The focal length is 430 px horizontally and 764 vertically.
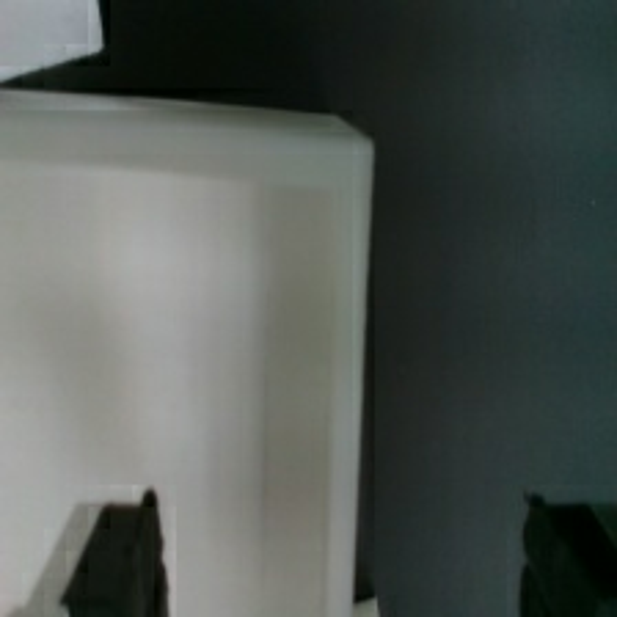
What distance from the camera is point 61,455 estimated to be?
0.651 feet

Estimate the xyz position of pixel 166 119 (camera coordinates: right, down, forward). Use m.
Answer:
(-0.059, -0.042, 0.176)

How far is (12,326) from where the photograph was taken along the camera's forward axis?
0.190 m

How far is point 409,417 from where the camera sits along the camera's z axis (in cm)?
19.7

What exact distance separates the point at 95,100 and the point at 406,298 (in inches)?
5.42

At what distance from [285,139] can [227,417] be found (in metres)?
0.075

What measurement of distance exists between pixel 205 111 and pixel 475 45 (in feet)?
0.363

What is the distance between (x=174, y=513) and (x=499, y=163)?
0.554 feet

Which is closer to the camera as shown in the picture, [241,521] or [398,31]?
[398,31]

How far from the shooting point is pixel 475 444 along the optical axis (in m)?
0.199

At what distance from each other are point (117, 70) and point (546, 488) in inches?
8.46

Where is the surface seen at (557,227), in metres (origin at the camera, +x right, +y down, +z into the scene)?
(0.105, -0.018, 0.187)

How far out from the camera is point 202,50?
17.5 cm

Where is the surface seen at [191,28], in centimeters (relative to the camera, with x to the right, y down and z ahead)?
(-4.9, -6.2, 17.5)

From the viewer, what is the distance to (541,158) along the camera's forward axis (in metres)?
0.183

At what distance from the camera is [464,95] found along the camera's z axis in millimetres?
179

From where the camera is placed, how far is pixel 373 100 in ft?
0.586

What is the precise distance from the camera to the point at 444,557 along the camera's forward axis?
8.16 inches

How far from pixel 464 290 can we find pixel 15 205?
19.2 centimetres
